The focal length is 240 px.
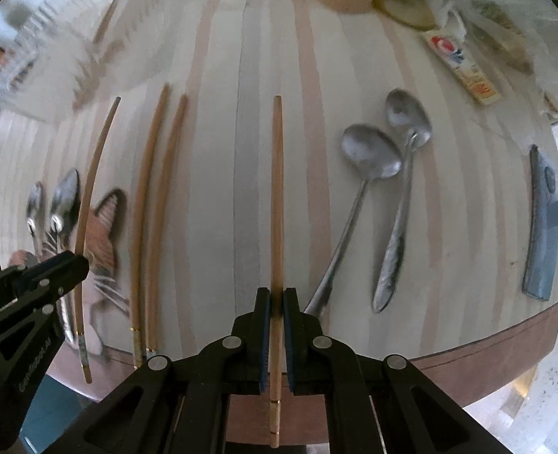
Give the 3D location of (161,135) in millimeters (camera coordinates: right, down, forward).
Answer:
(-85, -67, 152)

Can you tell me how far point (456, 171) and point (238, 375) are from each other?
0.187 meters

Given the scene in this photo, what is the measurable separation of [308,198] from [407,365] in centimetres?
10.8

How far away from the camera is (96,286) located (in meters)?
0.148

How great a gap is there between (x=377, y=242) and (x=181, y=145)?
145 mm

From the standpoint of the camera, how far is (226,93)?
152 millimetres

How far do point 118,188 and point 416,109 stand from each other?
229 millimetres

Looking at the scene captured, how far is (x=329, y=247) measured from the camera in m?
0.144

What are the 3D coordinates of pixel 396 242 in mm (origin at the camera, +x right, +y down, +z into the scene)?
(74, 9, 138)

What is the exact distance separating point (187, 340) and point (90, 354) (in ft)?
0.373

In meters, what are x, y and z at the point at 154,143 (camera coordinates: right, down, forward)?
(-0.091, -0.061, 0.152)

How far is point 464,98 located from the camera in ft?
0.474

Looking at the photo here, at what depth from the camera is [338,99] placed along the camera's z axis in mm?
149

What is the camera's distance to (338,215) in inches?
5.70

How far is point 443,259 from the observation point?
0.458 ft

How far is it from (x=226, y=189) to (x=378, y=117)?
0.115 meters

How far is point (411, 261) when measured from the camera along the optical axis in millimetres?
141

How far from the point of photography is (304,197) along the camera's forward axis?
5.76 inches
